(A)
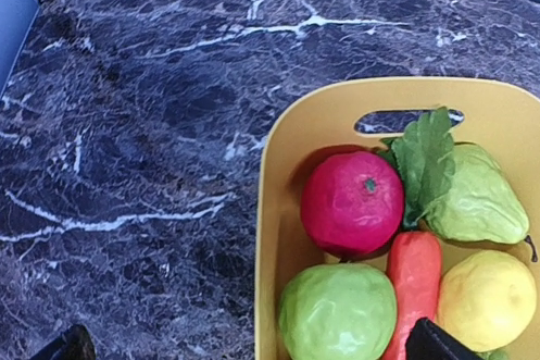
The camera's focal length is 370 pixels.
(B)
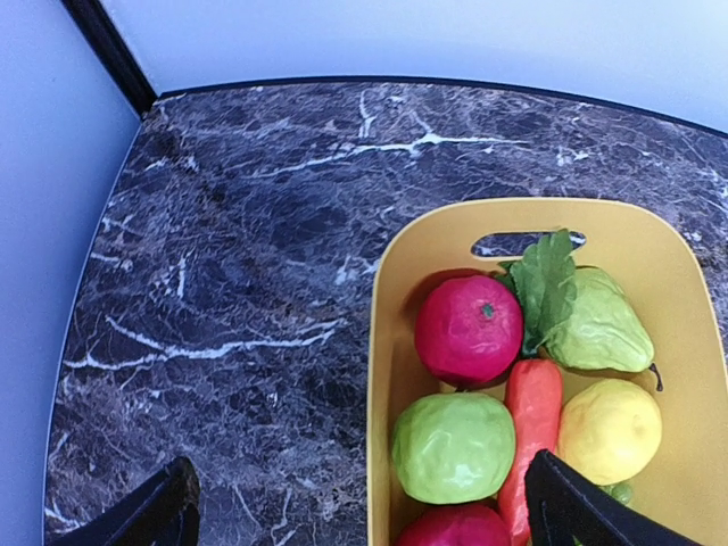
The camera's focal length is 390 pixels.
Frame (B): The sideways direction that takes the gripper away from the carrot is left.
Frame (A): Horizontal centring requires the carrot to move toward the left.
